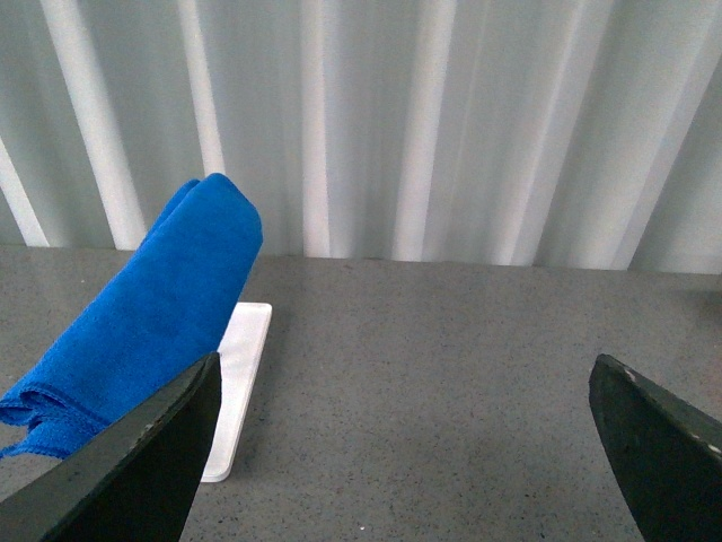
Compared with the spot at pixel (419, 62), is the spot at pixel (663, 420) closer to the camera? True or false?
true
